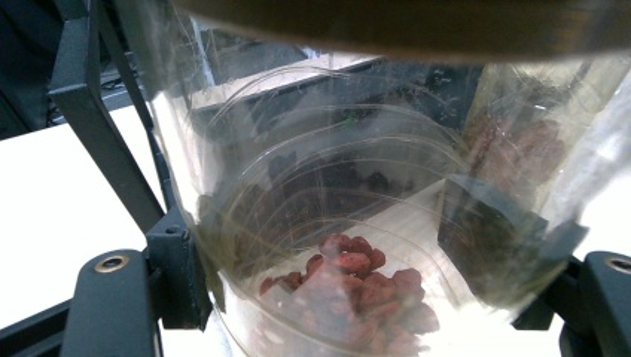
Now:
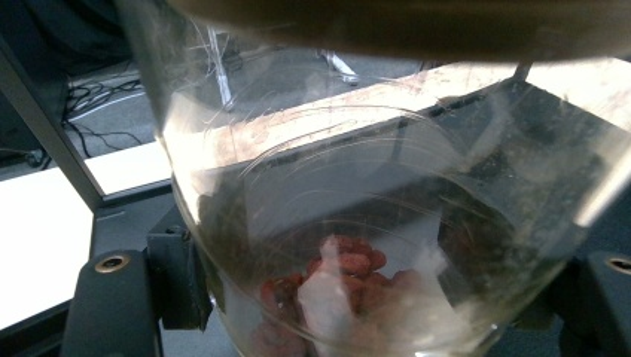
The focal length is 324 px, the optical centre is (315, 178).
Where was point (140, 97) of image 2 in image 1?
[122, 95]
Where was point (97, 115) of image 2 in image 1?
hidden
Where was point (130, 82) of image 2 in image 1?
[109, 82]
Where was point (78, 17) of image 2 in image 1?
[53, 19]
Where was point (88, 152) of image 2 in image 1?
hidden
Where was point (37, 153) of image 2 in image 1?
hidden
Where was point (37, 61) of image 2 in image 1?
[18, 64]
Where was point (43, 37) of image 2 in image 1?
[20, 40]
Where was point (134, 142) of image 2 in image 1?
hidden
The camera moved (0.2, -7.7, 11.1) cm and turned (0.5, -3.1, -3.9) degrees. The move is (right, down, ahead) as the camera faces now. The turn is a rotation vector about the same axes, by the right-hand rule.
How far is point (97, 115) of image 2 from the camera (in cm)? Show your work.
Same point in image 1: hidden, so can't triangulate
Estimated depth ≈ 175.6 cm
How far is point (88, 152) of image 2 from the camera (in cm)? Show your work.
Same point in image 1: hidden, so can't triangulate
Estimated depth ≈ 152.0 cm
